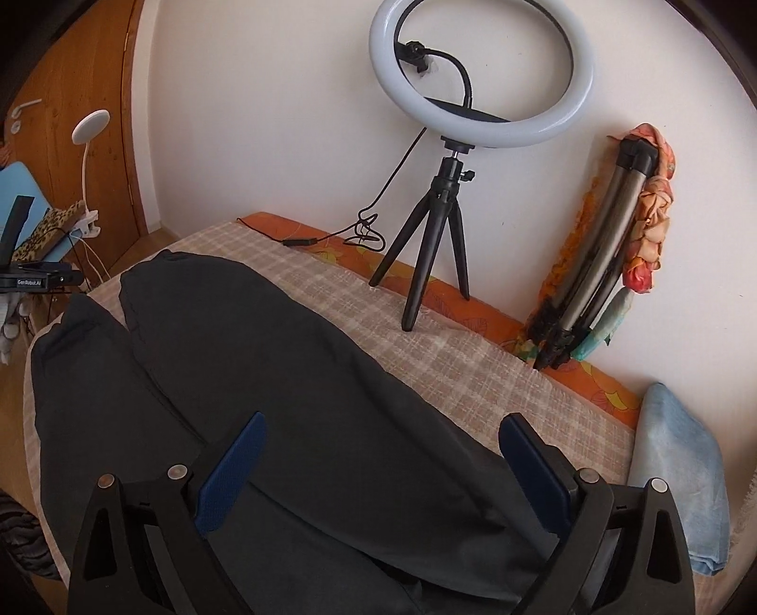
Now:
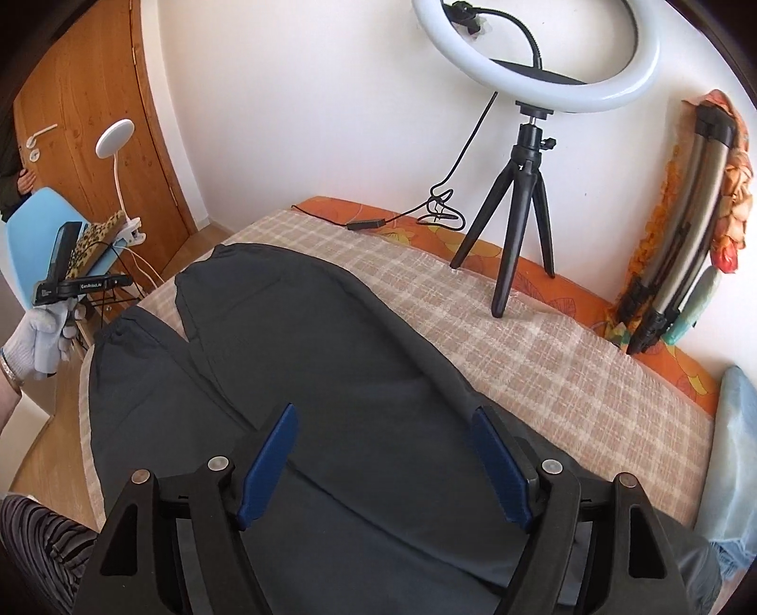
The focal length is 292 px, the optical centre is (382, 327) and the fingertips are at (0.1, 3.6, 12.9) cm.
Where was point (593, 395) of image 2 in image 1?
[495, 403]
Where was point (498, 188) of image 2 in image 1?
[416, 214]
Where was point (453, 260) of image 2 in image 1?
[372, 278]
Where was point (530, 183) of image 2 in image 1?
[444, 211]
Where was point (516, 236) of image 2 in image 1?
[428, 258]
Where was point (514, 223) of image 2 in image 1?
[427, 246]
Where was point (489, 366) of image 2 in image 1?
[392, 372]
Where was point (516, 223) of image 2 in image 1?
[429, 246]
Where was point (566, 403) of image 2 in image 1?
[466, 409]
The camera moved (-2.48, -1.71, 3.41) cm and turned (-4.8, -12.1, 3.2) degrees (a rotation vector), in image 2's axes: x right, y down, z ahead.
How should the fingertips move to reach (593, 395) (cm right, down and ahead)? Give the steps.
Match in image 1: (495, 403)
Lens distortion: too large to triangulate
Depth: about 22.6 cm
Right of the camera: about 20.7 cm
Down from the camera: about 6.6 cm
Offset = (right, down, depth) - fingertips = (20.7, 6.6, 22.6) - (0.1, 3.6, 12.9) = (20.6, 3.0, 9.7) cm
Would the fingertips close on that exact spot? no
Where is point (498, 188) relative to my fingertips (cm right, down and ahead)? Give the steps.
Match in image 1: (416, 214)
Lens distortion: too large to triangulate
Depth: about 26.6 cm
Right of the camera: about 12.3 cm
Down from the camera: about -14.8 cm
Offset = (right, down, depth) - fingertips = (12.3, -14.8, 26.6) - (0.1, 3.6, 12.9) = (12.2, -18.4, 13.7) cm
Would the fingertips close on that exact spot? no
